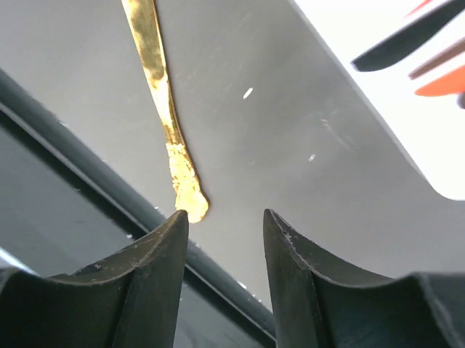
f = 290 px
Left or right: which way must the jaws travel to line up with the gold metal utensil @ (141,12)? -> left
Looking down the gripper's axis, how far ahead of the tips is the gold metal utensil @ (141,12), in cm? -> 10.4
